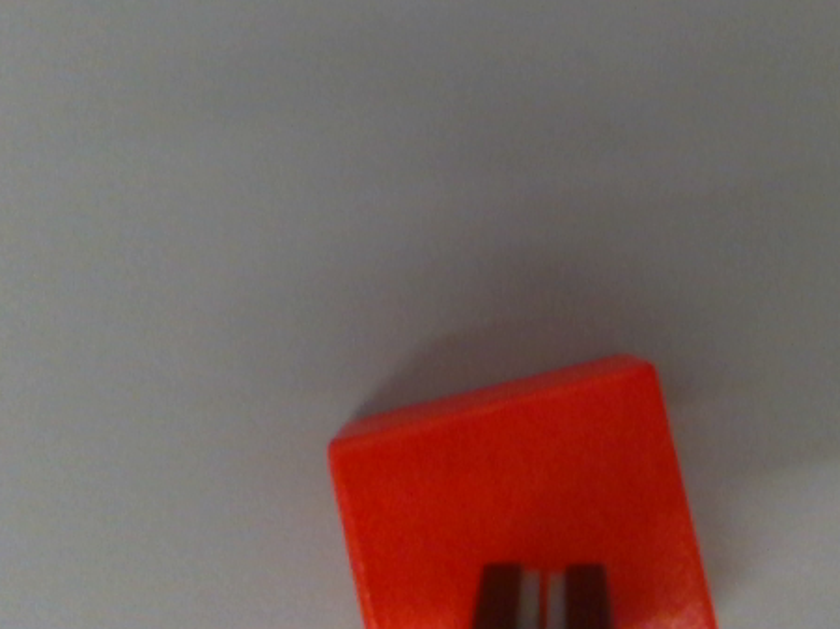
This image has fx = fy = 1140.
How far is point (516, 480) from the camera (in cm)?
14.6
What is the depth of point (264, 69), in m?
0.17
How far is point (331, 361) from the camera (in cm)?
16.5
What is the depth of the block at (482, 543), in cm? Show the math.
Actual span ≈ 4.4 cm
Edges: (351, 572), (686, 499)
Span in pixels = √((686 − 351)² + (572 − 499)²) = 343 px
Distance from the camera = focal length × actual span ÷ span in pixels = 1140 × 4.4 ÷ 343 = 14.6 cm
